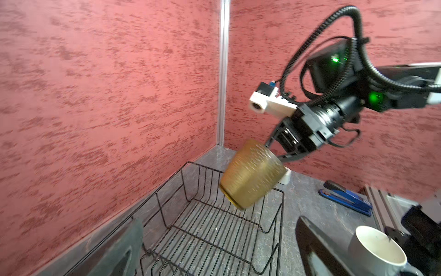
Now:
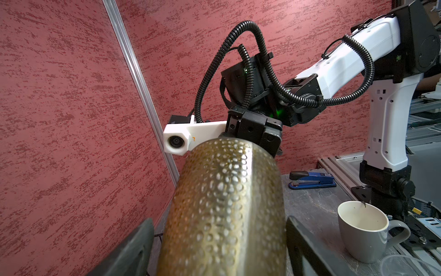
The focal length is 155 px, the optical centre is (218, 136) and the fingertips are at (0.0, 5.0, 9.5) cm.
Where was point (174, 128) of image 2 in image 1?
[257, 97]
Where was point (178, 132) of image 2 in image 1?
[258, 102]
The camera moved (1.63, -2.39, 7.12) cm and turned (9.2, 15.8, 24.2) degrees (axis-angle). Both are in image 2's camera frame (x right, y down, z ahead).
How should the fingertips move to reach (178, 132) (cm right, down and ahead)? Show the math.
In image 1: (258, 102)
Lens distortion: small, but non-square pixels can throw off triangulation
Depth by eye ≈ 19.2 cm
Right of the camera = (x − centre x) × depth / focal length = (178 − 218) × 19.2 / 155 = -5.0 cm
Down from the camera = (y − centre y) × depth / focal length = (132 − 136) × 19.2 / 155 = -0.5 cm
Offset = (right, down, depth) − fingertips = (-5.0, -0.5, 19.2) − (0.0, 5.0, 9.5) = (-5.0, -5.5, 9.7) cm
Is that point where the fingertips would close? no
